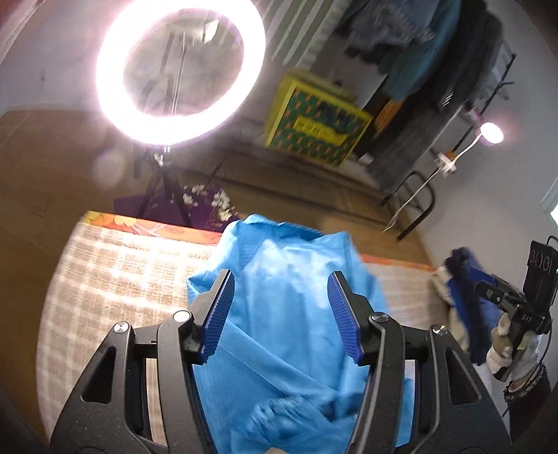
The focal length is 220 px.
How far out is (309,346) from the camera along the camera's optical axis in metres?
0.265

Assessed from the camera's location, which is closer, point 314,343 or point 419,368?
point 419,368

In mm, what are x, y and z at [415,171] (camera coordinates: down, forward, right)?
(-337, 1185, 893)

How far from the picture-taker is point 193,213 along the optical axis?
543mm

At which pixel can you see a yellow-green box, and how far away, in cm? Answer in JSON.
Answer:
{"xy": [314, 126], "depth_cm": 72.0}

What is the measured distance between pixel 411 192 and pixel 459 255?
901 mm

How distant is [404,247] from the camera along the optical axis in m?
1.263

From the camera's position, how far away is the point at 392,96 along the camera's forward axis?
19.76 inches

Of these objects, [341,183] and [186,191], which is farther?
[341,183]

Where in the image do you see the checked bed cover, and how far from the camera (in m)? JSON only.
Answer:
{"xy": [115, 279], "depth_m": 0.234}

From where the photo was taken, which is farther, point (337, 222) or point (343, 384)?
point (337, 222)

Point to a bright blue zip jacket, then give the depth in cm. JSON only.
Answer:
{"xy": [286, 314], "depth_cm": 27.9}

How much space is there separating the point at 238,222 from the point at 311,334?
19.7 centimetres

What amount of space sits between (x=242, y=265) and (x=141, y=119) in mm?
263

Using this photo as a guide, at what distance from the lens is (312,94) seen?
0.632 meters

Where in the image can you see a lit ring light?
[180,70]

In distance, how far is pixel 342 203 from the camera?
1198 millimetres

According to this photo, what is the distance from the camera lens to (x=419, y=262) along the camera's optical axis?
1241mm

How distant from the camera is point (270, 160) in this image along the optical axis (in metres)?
1.086

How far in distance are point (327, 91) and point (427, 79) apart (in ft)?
1.266

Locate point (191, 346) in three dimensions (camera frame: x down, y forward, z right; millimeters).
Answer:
(46, 66, -33)
